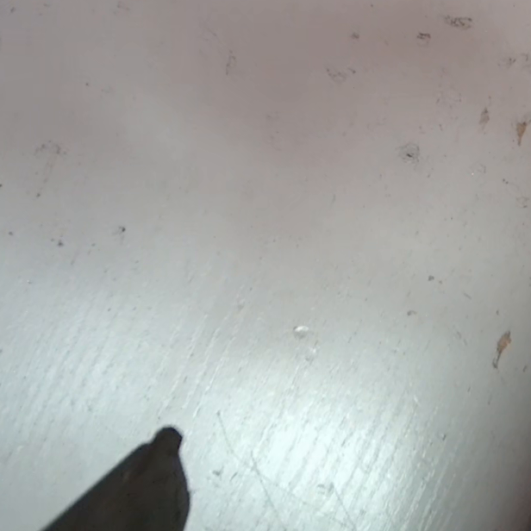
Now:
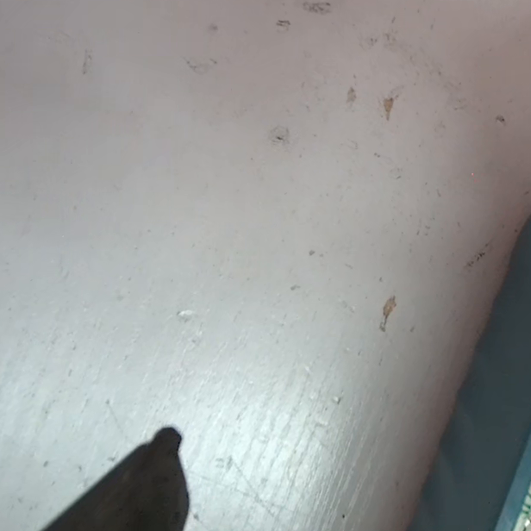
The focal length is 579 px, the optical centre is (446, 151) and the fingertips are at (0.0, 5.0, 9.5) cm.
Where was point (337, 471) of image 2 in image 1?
[436, 511]
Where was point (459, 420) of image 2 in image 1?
out of view
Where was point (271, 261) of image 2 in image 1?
[390, 283]
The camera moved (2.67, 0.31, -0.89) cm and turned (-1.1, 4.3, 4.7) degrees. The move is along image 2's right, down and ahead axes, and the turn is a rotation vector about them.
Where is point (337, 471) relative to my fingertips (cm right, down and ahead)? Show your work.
In image 1: (436, 511)
Lens distortion: small
With the camera's turn undone = (436, 511) rotated by (1.1, -4.3, -4.7) degrees = (422, 498)
Parallax in x = 422 - 337 = 85 px
Pixels from centre = 422 - 446 = -24 px
Depth = (focal length * move right - pixels from centre * move ahead) / parallax = (579 * 2.67 - (-24) * (-0.89)) / 85 = (1545.93 - 21.36) / 85 = 1524.57 / 85 = 17.9 cm
Right of the camera ~ -3.4 cm
Down from the camera ~ 9.2 cm
From the fingertips = (right, down, depth) - fingertips = (-3.4, 9.2, 17.9) - (0.0, 5.0, 9.5) = (-3.4, 4.2, 8.4) cm
Is that point where the fingertips would close? no
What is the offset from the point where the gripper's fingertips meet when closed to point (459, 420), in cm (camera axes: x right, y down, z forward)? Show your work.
In image 1: out of view, so can't triangulate
Estimated depth ~ 18.8 cm
Right of the camera ~ 0.4 cm
Down from the camera ~ 8.2 cm
From the fingertips = (right, down, depth) - fingertips = (0.4, 8.2, 18.8) - (0.0, 5.0, 9.5) = (0.4, 3.2, 9.3) cm
Is that point where the fingertips would close? no
